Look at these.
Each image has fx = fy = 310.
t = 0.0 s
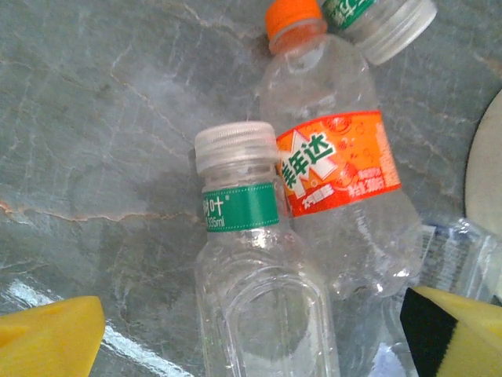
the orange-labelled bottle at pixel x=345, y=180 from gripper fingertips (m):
0.071
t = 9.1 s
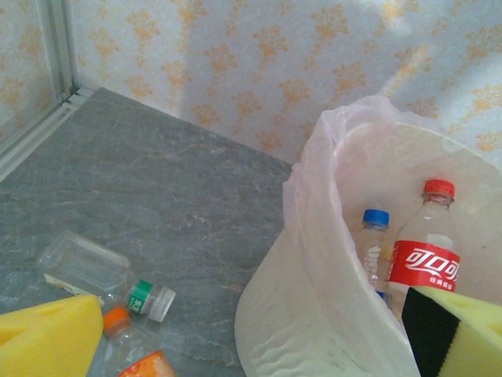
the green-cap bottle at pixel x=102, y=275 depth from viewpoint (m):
0.369
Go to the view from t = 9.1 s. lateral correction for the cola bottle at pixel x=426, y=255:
right
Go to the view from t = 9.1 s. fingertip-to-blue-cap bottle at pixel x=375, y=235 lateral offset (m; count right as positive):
0.150
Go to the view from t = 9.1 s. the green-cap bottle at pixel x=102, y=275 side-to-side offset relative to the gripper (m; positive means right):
-0.179
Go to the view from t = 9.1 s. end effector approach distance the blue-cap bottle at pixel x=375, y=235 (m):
0.243
